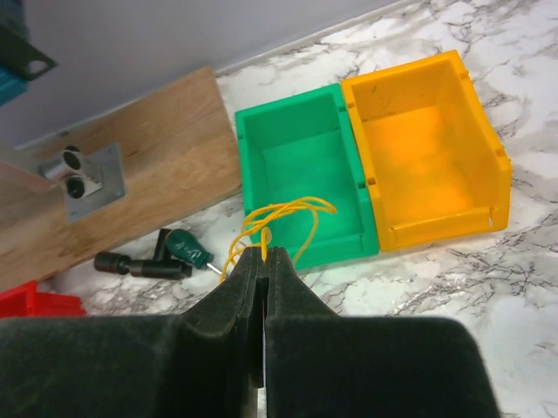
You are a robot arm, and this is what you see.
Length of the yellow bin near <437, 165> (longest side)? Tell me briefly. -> It's 18.1 cm long.
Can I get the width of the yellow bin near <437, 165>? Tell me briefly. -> 12.0 cm, roughly.
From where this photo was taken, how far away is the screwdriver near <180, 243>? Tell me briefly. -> It's 40.4 cm away.
